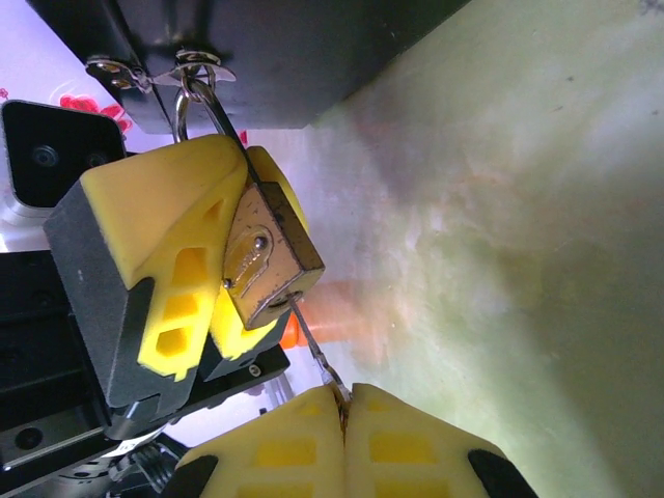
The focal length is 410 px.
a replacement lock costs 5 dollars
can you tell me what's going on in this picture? a robot gripper with yellow fingers holds a worn brass padlock hanging from a metal latch on a dark box, while another pair of yellow fingers holds a key at its keyhole.
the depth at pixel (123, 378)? 100 mm.
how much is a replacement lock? it costs 5 dollars.
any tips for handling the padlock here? keep the lock body steady and line the key up straight with the keyhole before turning it gently.
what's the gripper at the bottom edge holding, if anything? it's pinching a small metal key between its yellow fingertips.
